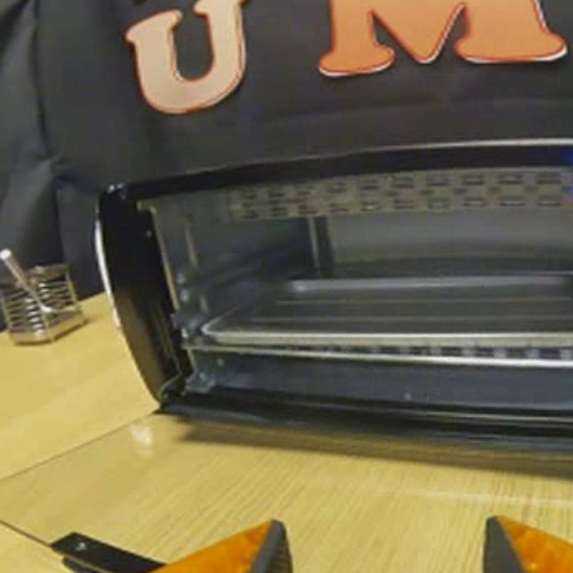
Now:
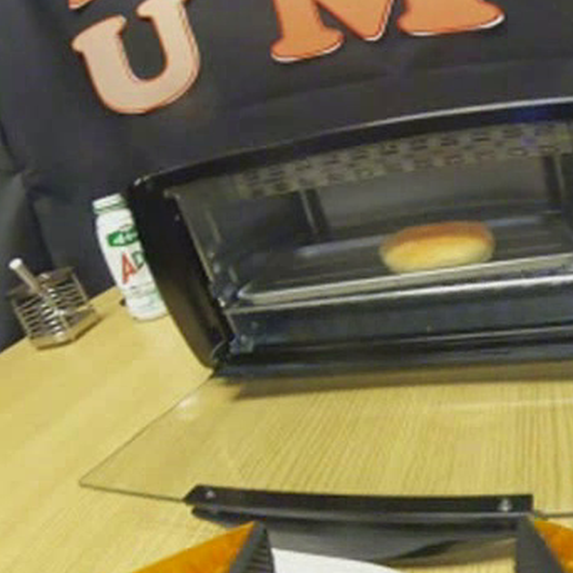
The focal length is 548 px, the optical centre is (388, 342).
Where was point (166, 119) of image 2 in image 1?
[202, 122]
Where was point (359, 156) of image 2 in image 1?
[369, 186]
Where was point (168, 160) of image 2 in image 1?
[192, 163]
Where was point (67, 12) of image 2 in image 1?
[128, 1]
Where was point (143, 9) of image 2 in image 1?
[200, 5]
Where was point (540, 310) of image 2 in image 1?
[539, 392]
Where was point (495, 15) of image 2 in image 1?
[558, 48]
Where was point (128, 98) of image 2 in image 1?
[169, 95]
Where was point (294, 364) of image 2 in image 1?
[249, 414]
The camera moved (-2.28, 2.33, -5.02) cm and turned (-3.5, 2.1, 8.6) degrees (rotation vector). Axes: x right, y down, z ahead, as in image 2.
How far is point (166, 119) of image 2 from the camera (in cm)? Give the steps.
Match in image 1: (202, 122)
Lens distortion: too large to triangulate
Depth: about 92.7 cm
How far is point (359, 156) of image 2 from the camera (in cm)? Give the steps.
Match in image 1: (369, 186)
Lens distortion: too large to triangulate
Depth: about 28.6 cm
